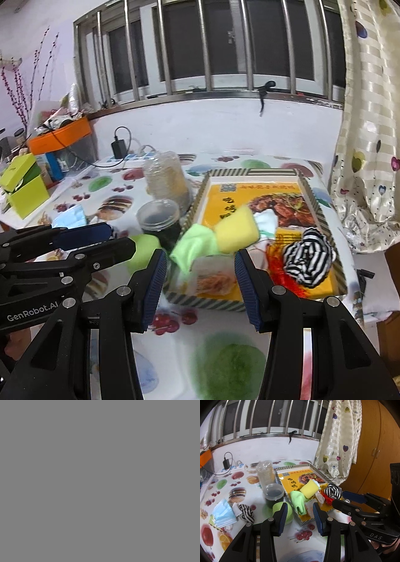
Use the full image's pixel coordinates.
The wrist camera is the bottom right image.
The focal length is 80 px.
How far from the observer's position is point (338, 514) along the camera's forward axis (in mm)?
257

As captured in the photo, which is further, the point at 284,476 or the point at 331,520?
the point at 284,476

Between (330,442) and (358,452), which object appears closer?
(330,442)

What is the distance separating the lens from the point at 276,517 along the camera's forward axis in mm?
84

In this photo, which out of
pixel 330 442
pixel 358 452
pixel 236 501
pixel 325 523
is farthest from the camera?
pixel 358 452

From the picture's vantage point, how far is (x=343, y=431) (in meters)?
0.52

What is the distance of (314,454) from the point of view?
72.1 cm

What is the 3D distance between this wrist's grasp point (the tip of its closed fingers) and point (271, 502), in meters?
0.13

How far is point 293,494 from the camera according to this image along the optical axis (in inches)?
9.87

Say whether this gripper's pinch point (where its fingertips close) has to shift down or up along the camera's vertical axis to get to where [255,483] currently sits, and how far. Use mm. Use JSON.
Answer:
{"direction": "up", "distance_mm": 39}

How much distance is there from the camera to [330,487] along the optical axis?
328mm

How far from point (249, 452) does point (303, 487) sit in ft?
1.65

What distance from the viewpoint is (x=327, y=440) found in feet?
1.91

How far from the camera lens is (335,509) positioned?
0.904 ft

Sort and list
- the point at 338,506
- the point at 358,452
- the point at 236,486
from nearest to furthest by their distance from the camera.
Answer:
the point at 338,506 → the point at 236,486 → the point at 358,452

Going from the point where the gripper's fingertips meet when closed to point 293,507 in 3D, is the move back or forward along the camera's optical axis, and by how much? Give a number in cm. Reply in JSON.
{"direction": "forward", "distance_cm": 9.1}

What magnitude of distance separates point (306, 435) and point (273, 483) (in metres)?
0.63

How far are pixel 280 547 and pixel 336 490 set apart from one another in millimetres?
291

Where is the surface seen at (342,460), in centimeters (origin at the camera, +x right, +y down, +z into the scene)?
(43.4, -24.7, 67.1)

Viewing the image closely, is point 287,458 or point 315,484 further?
point 287,458

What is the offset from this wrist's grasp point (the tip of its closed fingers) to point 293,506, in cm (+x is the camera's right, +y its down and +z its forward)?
(-1.9, 3.2, 9.5)

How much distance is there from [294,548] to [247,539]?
6.55 inches

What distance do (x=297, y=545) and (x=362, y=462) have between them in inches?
39.75

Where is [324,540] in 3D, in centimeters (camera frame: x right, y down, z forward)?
(7.4, 16.7, 17.8)

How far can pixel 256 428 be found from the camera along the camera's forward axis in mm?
416

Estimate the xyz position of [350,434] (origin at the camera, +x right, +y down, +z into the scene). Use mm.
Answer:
(462, -456, 467)

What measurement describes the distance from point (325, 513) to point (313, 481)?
191 mm
